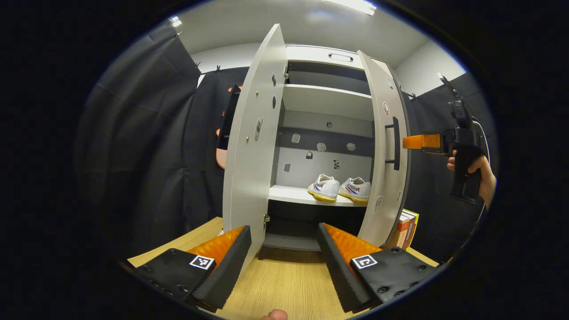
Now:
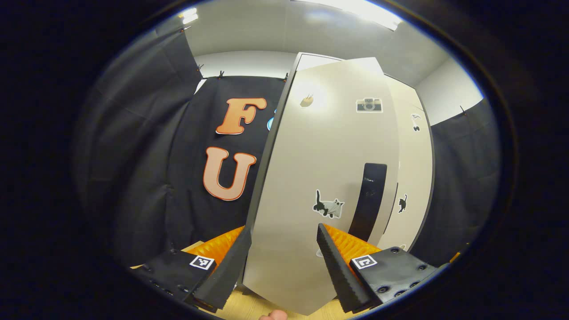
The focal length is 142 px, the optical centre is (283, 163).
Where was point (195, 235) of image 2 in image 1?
[211, 215]
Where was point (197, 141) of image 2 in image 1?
[206, 128]
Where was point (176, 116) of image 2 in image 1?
[184, 109]
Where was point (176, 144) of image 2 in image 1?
[187, 132]
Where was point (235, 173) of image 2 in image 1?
hidden
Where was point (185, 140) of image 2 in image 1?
[195, 127]
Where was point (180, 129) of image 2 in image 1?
[189, 119]
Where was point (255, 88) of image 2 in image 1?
hidden
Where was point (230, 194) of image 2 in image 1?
hidden
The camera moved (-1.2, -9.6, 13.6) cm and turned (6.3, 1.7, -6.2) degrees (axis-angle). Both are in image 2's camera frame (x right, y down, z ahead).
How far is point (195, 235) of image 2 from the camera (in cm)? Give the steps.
In image 1: (211, 215)
Lens distortion: too large to triangulate
Estimated depth ≈ 75.0 cm
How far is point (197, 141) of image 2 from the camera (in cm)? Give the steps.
In image 1: (206, 128)
Lens distortion: too large to triangulate
Estimated depth ≈ 77.5 cm
